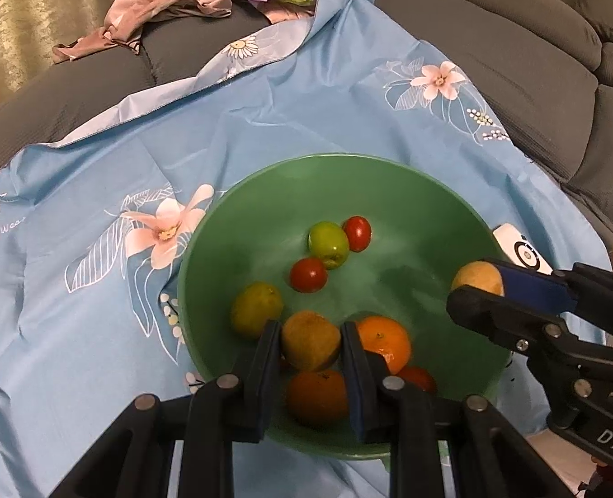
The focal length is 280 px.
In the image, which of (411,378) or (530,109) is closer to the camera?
(411,378)

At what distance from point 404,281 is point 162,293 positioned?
0.635 ft

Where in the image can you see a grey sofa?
(539,78)

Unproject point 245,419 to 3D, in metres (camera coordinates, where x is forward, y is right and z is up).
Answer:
(0.064, -0.017, -0.047)

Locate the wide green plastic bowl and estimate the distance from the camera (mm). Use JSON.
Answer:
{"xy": [268, 191], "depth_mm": 205}

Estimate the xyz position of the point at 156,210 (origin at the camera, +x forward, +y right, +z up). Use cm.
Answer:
(25.6, -15.6, 4.1)

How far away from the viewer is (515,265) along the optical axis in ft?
0.355

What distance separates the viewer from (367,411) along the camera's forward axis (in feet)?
0.221

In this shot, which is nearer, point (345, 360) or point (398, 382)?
point (398, 382)

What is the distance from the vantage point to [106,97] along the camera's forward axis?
338mm

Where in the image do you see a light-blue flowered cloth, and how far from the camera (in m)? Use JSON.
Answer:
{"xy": [87, 326], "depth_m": 0.191}

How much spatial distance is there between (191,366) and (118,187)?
277mm

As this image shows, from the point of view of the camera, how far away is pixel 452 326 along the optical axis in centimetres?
18.7

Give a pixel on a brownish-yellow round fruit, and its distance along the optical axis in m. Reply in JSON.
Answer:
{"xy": [310, 345], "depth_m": 0.101}

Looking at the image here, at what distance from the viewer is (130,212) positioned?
23.5cm

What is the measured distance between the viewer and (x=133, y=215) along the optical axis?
0.229 meters

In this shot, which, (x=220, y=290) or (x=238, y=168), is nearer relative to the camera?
(x=220, y=290)

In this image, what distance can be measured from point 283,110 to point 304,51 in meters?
0.183

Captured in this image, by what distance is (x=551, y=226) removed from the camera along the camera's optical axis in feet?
0.847

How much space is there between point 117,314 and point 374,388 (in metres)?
0.231

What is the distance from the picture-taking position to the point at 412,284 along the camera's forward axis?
0.220 m
